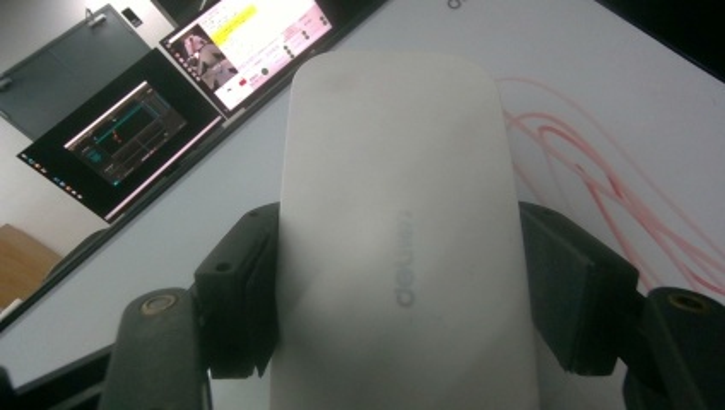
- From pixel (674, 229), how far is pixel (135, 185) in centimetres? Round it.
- 169 cm
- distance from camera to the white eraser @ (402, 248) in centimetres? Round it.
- 9 cm
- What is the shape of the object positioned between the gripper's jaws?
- Rectangular with rounded corners
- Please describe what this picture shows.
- A dark two-jawed gripper holds a white, rounded block over a pale surface marked with red lines, with lit screens and a grey door in the background.
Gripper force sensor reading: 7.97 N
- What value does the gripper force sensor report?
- 7.97 N
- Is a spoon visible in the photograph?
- No, there is no spoon visible in the photograph.
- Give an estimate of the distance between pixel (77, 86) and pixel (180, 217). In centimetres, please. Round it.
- 395 cm
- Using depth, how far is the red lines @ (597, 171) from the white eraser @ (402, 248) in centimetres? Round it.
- 8 cm
